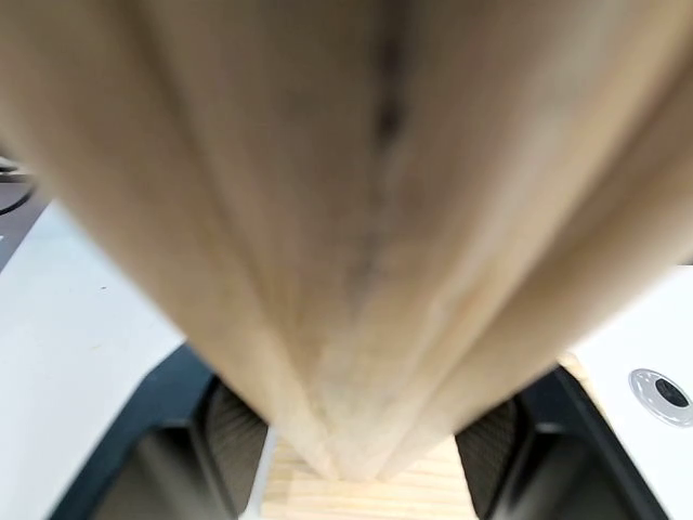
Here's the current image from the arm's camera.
Operator: How far does the spot at x=653, y=49 lie from the point of view of this shot?
[a] 4.7 centimeters
[b] 2.5 centimeters
[c] 8.8 centimeters
[d] 16.4 centimeters
Robot: [a] 4.7 centimeters
Operator: How far does the spot at x=190, y=190 lie from the point of view of this shot?
[a] 5.3 centimeters
[b] 8.6 centimeters
Robot: [a] 5.3 centimeters
Operator: How far does the spot at x=332, y=206 lie from the point of view of this shot?
[a] 5.1 centimeters
[b] 10.8 centimeters
[c] 2.4 centimeters
Robot: [a] 5.1 centimeters
Operator: How far does the spot at x=11, y=283 lie from the point of view of this shot?
[a] 14.8 centimeters
[b] 26.2 centimeters
Robot: [b] 26.2 centimeters
Operator: How far does the spot at x=92, y=53 lie from the point of view of this shot?
[a] 9.6 centimeters
[b] 3.2 centimeters
[c] 5.5 centimeters
Robot: [c] 5.5 centimeters
Operator: How far does the spot at x=72, y=28 lie from the point of view of this shot?
[a] 2.8 centimeters
[b] 5.6 centimeters
Robot: [b] 5.6 centimeters
